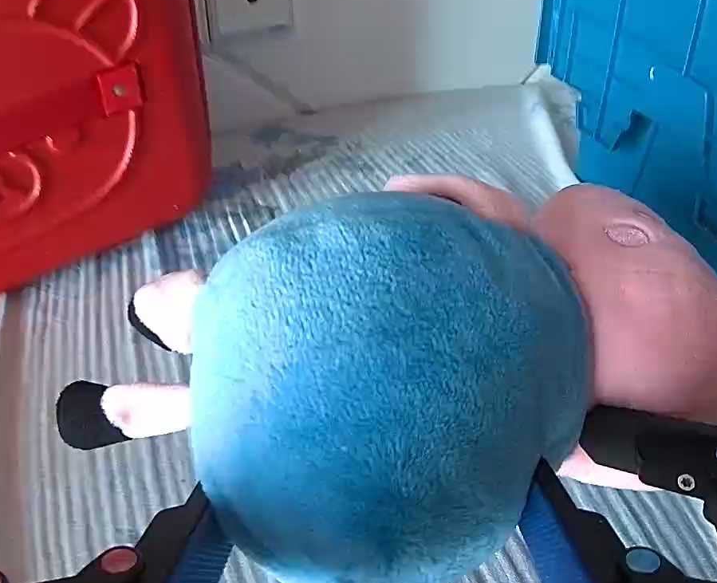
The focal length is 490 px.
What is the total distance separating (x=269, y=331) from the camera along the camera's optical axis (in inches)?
3.74

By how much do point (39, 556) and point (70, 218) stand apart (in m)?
0.207

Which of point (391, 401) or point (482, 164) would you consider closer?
point (391, 401)

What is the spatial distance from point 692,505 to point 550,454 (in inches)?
6.60

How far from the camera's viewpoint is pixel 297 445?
91mm

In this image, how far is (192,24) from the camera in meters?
0.274

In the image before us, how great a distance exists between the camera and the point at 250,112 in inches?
18.57

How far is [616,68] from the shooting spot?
10.16 inches

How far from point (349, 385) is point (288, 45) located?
0.444 metres

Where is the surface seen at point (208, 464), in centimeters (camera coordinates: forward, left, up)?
(9.7, 3.2, -3.6)

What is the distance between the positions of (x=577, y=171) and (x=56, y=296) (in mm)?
425

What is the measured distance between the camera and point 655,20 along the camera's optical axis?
21.4 cm

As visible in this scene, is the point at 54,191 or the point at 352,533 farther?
the point at 54,191

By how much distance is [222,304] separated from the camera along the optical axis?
102 millimetres

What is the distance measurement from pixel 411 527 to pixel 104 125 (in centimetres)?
27.9

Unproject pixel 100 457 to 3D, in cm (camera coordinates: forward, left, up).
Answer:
(21.7, 13.4, -8.2)

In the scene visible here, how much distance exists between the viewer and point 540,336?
4.14 inches

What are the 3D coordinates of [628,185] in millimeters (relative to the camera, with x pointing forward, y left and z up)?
(306, -190, 79)

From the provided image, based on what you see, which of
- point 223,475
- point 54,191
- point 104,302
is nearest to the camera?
point 223,475

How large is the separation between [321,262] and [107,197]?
253 millimetres

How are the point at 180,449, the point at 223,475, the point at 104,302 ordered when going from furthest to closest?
1. the point at 104,302
2. the point at 180,449
3. the point at 223,475

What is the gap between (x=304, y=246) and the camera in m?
0.100
